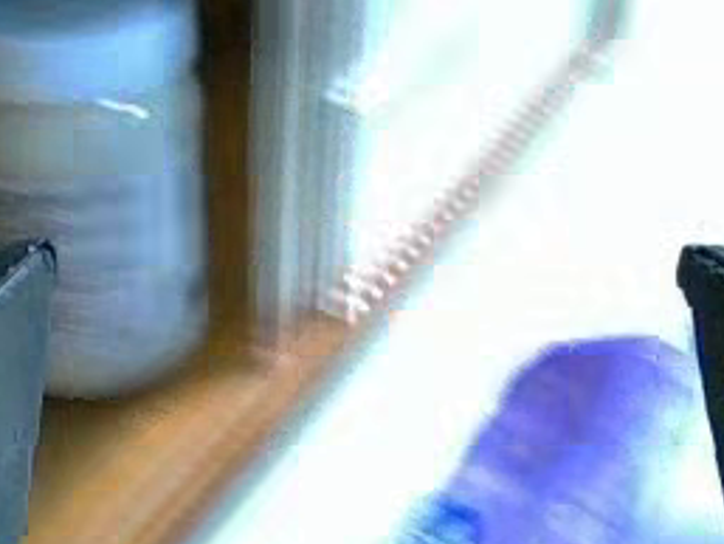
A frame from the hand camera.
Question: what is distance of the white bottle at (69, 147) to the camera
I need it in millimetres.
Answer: Around 240 mm.

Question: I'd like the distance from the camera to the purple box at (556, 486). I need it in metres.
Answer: 0.224 m or so.

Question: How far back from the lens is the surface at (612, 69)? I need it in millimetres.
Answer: I'd say 514 mm.

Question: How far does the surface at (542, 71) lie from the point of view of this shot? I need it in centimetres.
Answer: Roughly 45.0 cm from the viewpoint.

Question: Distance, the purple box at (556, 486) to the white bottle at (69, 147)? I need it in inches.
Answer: About 4.9 in.

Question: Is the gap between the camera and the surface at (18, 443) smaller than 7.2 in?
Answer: yes

